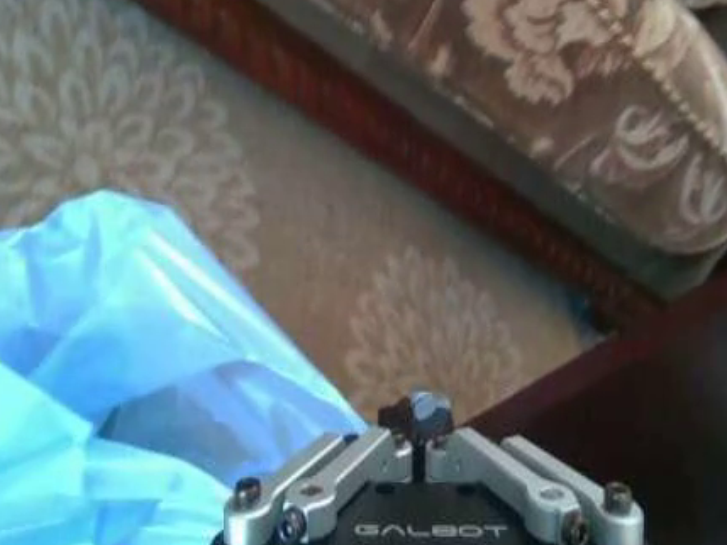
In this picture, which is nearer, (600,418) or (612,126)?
(600,418)

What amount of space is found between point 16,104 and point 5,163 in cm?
6.3

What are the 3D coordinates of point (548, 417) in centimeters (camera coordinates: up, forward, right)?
(-11.4, 57.9, 19.5)

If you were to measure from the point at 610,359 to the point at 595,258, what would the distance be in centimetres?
56.7

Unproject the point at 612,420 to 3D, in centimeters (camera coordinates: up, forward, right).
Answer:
(-11.2, 55.0, 25.1)

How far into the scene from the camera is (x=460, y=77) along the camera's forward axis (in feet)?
2.15

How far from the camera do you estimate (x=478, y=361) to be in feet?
3.21

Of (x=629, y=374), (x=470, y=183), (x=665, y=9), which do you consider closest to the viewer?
(x=629, y=374)

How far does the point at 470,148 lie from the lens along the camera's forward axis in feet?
2.83

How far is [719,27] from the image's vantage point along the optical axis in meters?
0.96

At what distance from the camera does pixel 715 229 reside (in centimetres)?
89.0

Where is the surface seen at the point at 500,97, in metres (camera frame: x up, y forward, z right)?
(0.165, 0.677, 0.172)

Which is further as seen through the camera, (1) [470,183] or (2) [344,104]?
(1) [470,183]

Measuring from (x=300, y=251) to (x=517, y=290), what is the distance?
1.692 ft

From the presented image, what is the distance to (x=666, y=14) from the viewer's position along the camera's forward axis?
71.3 cm

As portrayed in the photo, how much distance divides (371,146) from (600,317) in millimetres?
700

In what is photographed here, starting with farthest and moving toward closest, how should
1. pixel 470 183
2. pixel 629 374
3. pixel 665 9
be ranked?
pixel 470 183
pixel 665 9
pixel 629 374

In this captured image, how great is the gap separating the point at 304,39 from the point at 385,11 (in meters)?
0.17

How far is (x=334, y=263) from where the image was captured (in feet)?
2.79

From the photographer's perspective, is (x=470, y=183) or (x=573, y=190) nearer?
(x=573, y=190)

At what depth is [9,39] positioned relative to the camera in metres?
0.66

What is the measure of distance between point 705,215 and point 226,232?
2.449 feet

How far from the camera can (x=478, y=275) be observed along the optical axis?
41.90 inches
